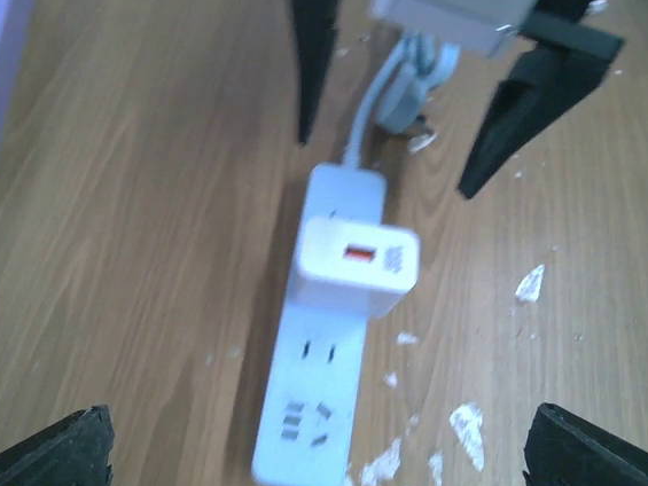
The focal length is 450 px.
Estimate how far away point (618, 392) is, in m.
0.256
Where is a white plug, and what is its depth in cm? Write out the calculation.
Pixel: (357, 267)
Edges: (295, 259), (416, 276)
Size in the image = √((416 - 295)² + (276 - 259)²) = 122 px
Physical size ≈ 5.1 cm
Distance from the camera = focal length · physical size / size in the image = 450 · 5.1 / 122 = 18.8 cm
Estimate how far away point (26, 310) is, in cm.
25.0
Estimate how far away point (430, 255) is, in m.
0.277
